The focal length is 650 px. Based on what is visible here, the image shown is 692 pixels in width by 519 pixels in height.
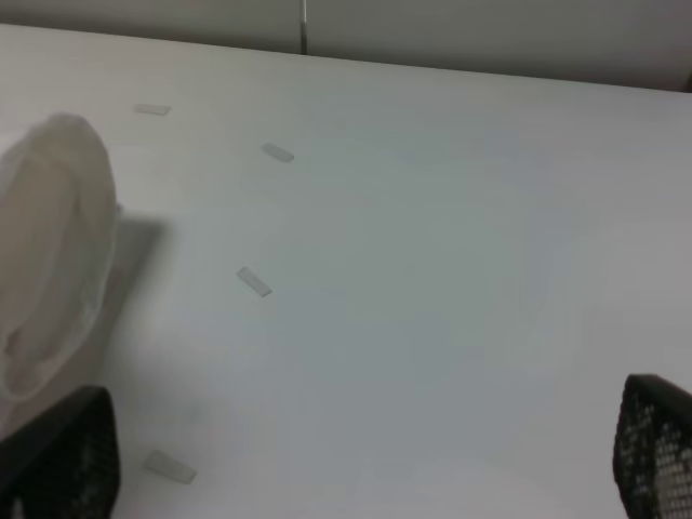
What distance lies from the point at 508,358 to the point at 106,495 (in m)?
0.307

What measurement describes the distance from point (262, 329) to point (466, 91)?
0.343 meters

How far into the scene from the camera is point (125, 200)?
18.41 inches

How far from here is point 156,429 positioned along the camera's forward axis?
0.335m

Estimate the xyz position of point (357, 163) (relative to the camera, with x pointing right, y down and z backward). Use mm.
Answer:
(11, -81, -524)

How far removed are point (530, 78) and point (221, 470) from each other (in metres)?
0.480

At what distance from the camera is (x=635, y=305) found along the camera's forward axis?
1.392ft

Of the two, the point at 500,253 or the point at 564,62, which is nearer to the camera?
the point at 500,253

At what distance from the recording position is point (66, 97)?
567 mm

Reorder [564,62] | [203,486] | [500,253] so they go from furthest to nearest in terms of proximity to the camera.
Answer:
[564,62]
[500,253]
[203,486]

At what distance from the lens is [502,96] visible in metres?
0.610

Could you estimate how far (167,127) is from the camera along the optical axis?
1.781ft

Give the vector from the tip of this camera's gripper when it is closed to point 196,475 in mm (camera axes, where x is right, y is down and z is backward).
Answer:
(-76, 72, -198)

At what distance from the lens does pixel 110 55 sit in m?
0.624

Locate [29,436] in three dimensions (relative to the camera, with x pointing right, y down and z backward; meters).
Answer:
(-0.046, 0.025, -0.097)

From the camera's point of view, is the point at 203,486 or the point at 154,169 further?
the point at 154,169

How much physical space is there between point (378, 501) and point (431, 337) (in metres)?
0.110

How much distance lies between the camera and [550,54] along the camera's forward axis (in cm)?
65.0

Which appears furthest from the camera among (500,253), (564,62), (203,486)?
(564,62)

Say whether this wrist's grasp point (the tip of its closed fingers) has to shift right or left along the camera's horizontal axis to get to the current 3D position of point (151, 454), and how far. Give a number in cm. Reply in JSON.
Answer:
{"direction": "left", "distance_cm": 10.0}

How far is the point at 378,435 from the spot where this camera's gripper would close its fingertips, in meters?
0.232

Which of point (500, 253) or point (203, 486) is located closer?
point (203, 486)

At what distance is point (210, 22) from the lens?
66.1 centimetres

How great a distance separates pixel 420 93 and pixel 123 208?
0.295 metres

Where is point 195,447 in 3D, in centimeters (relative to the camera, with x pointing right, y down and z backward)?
(-7.5, 9.2, -33.0)

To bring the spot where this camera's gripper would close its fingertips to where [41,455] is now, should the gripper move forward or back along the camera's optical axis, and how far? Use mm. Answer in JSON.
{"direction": "back", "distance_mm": 28}

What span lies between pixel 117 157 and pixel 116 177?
0.028 m
